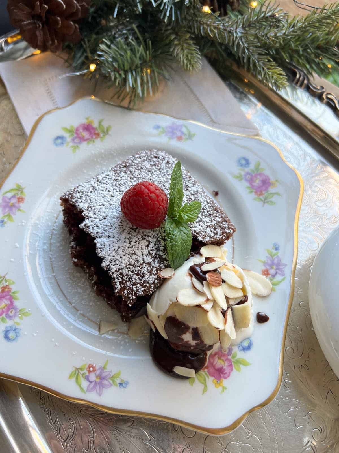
<question>dist the mint leaf located at (176, 190) to the fresh mint sprig located at (179, 220)?</question>
<answer>Approx. 1.4 cm</answer>
<question>I'm wondering how far the red raspberry located at (145, 205) is from the slice of chocolate cake located at (124, 242).</question>
<answer>Approx. 2.1 cm</answer>
<question>Please report the distance between the lens and the sliced almond located at (156, 321).</question>
<answer>Approx. 23.1 cm</answer>
<question>Compare the depth of the fresh mint sprig and the surface at (10, 36). Which is farther?</question>
<answer>The surface at (10, 36)</answer>
<question>If you measured straight from the surface at (37, 256) to the sliced almond located at (156, 321) with a ruler, what would you get?</question>
<answer>Approx. 6.9 cm</answer>
